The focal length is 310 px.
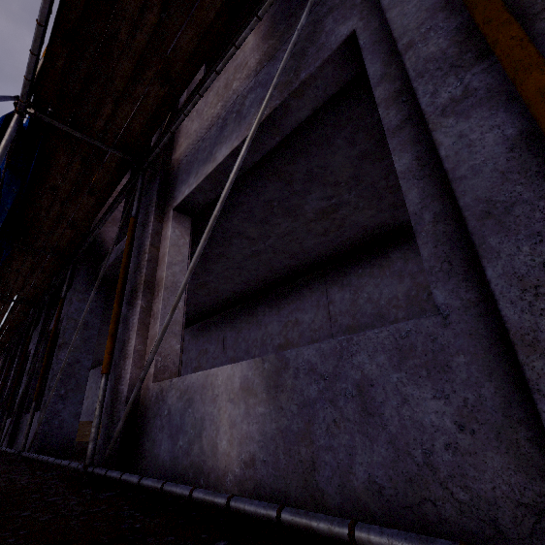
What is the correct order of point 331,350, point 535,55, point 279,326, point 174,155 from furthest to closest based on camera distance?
point 279,326, point 174,155, point 331,350, point 535,55

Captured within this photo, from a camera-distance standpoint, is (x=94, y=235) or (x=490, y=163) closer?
(x=490, y=163)

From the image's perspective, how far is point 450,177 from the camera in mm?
1303

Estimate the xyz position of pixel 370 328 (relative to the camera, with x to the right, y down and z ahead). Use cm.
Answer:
(189, 106, 599)

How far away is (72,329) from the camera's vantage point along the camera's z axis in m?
6.63

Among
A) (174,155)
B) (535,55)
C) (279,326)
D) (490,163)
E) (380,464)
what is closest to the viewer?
(535,55)

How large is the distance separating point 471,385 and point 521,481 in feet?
1.00

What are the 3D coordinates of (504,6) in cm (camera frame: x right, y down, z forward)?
(87, -100, 112)

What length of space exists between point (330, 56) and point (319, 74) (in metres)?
0.16

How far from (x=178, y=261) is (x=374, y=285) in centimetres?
390

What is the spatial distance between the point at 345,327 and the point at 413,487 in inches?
206

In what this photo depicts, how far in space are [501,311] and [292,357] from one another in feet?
3.76

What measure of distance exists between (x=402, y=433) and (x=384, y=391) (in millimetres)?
178

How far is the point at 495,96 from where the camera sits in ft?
4.09

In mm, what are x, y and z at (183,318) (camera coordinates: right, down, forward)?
(-1145, 587, 4027)

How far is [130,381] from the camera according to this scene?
11.0 ft

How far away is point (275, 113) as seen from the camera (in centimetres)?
289

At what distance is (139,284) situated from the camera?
390 centimetres

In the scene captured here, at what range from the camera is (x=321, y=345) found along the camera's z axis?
177cm

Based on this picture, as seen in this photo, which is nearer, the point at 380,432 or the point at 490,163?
the point at 490,163

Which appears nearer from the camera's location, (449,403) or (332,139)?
(449,403)

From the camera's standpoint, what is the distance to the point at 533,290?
1.01 m

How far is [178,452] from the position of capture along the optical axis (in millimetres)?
2564
